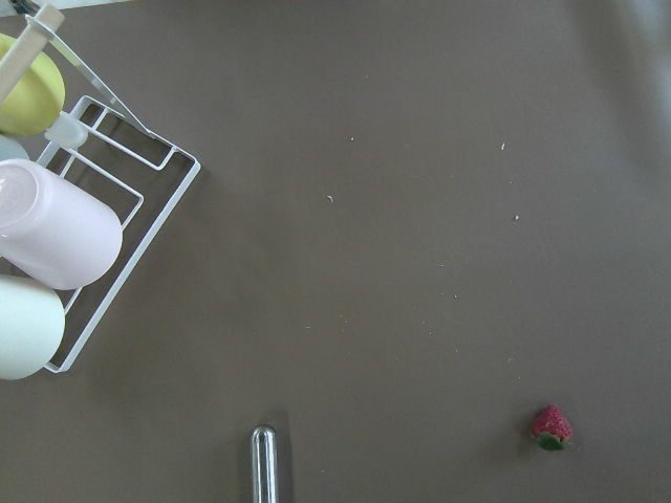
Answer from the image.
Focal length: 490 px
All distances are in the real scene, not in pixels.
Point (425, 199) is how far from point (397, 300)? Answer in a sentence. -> The segment joining point (397, 300) and point (425, 199) has a length of 10.0 cm.
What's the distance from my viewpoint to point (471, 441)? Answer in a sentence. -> The depth at point (471, 441) is 42.9 cm.
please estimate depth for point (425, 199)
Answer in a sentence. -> Measured from the camera, point (425, 199) is 46.4 cm away.
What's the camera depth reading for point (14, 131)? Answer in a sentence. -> From where the picture was taken, point (14, 131) is about 37.6 cm away.
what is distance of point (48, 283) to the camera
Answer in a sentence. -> Along the camera's viewing axis, point (48, 283) is 34.9 cm out.
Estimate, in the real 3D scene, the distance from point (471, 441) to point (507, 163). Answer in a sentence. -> The real-world distance between point (471, 441) and point (507, 163) is approximately 26.0 cm.
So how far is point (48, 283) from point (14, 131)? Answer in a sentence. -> Going straight from point (48, 283) to point (14, 131) covers 12.7 cm.
